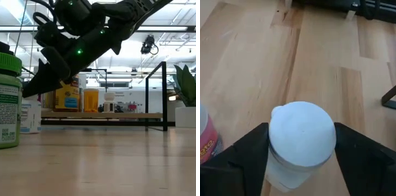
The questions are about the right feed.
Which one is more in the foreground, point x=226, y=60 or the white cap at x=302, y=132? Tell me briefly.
The white cap at x=302, y=132 sits closer.
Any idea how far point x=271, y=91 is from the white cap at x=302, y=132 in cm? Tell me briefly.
That's roughly 11.7 centimeters.
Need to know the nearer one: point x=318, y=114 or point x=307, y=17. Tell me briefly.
That's point x=318, y=114.
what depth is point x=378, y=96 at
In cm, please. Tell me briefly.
It's 23.1 centimeters away.
